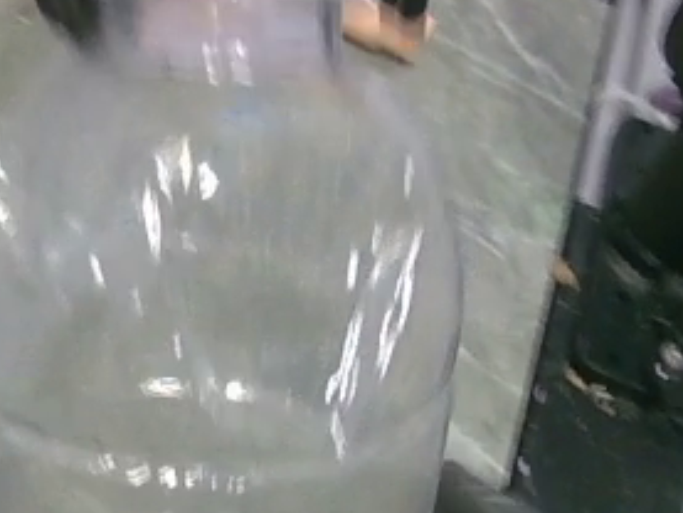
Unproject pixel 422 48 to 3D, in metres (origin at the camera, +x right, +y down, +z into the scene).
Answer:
(0.043, -0.113, 0.553)

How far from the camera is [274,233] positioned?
103 millimetres

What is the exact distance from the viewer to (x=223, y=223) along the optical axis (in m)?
0.102

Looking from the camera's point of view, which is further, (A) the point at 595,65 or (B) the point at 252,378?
(A) the point at 595,65

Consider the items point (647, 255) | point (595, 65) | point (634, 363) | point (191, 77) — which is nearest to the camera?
point (191, 77)

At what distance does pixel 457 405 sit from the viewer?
0.369m

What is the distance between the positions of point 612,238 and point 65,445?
0.387 metres

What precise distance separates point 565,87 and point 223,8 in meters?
0.490

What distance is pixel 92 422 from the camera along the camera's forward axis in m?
0.101

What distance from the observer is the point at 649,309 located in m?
0.428

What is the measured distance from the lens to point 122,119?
3.99 inches

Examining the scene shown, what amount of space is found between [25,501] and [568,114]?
48.0 centimetres

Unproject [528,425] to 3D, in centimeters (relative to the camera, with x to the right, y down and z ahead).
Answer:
(7.1, 6.5, 37.2)

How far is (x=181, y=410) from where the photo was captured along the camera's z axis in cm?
10.1

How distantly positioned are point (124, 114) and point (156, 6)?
11mm

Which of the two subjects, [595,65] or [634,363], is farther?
[595,65]

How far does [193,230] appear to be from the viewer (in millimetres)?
101

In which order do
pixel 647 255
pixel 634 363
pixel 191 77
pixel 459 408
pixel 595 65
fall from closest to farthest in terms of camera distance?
pixel 191 77
pixel 459 408
pixel 634 363
pixel 647 255
pixel 595 65

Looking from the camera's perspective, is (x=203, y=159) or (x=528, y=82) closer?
(x=203, y=159)

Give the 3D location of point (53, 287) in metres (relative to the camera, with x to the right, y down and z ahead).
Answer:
(-0.031, 0.003, 0.101)

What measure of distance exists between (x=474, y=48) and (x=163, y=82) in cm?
48.6

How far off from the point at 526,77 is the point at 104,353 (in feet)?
1.607

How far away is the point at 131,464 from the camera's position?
10.1 cm
